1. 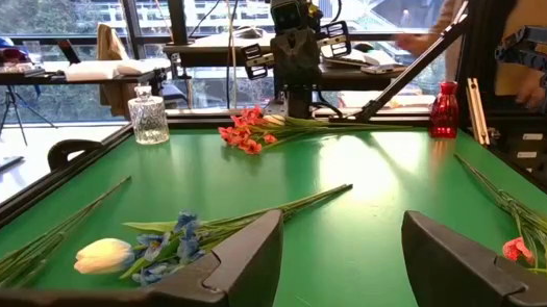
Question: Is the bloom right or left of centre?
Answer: left

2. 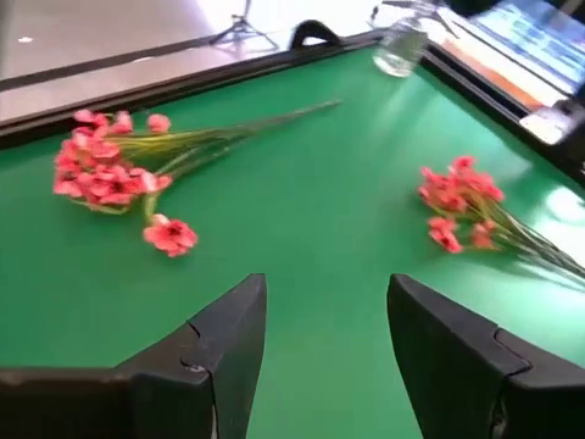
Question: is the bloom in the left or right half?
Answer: left

